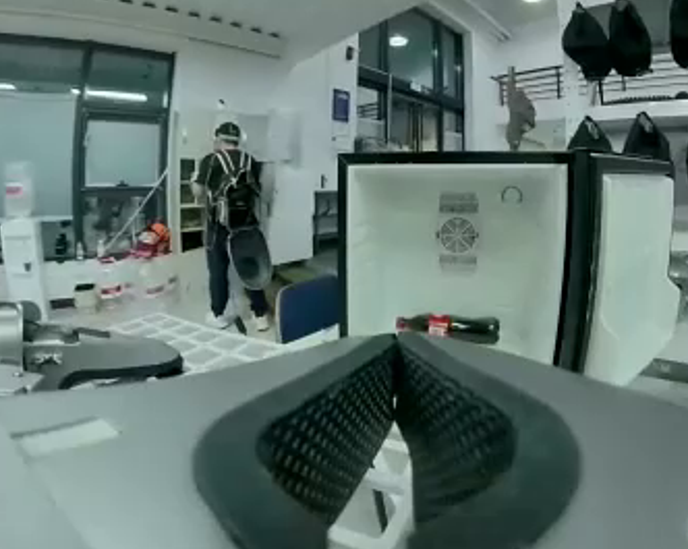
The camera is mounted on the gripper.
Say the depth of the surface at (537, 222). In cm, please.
around 66.4 centimetres
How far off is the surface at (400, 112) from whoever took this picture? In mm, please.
around 4870 millimetres
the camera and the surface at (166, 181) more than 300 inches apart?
nope
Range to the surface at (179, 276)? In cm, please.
around 326.6 centimetres
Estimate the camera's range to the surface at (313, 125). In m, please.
around 4.042 metres
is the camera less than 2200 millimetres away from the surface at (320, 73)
nope
